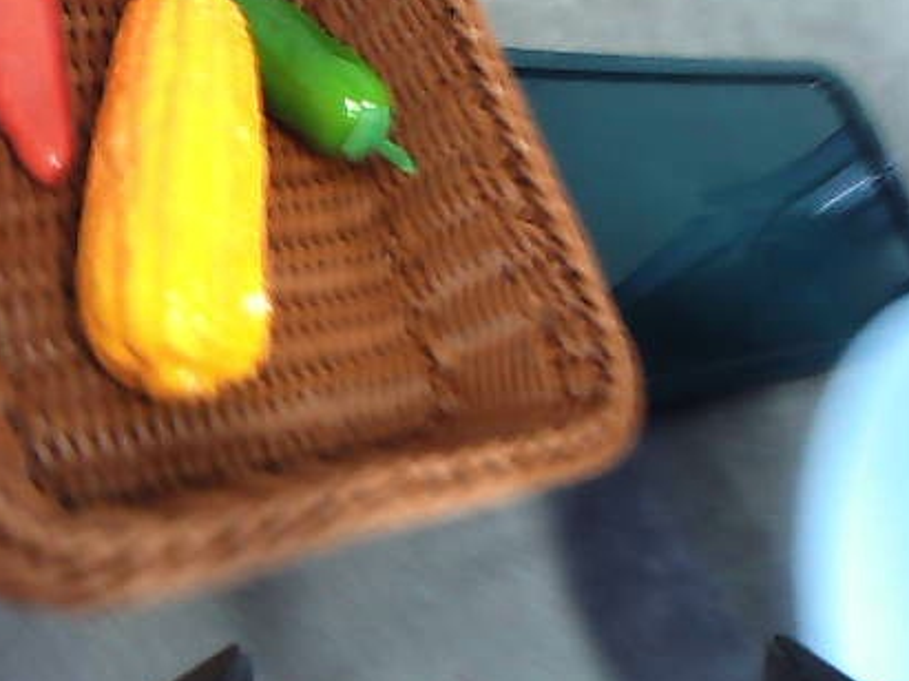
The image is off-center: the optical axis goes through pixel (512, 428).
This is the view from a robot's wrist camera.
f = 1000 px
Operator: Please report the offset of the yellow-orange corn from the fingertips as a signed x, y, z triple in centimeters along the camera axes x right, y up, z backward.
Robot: (-8.7, 6.2, -13.2)
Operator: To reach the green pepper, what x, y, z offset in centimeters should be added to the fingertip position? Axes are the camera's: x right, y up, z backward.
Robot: (-6.1, 13.7, -20.0)
